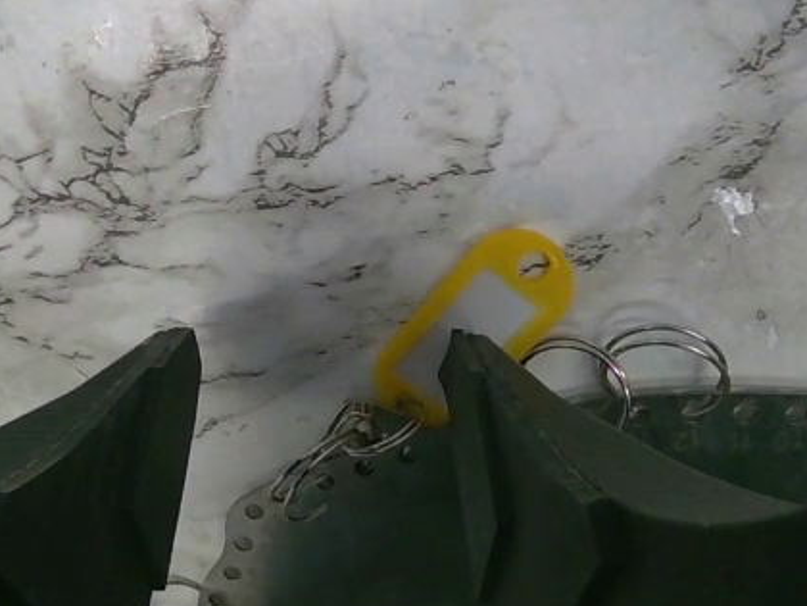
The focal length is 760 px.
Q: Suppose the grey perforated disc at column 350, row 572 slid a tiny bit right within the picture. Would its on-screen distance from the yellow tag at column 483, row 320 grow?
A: no
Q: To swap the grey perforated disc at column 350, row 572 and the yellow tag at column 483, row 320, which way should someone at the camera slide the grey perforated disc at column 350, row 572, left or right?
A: right
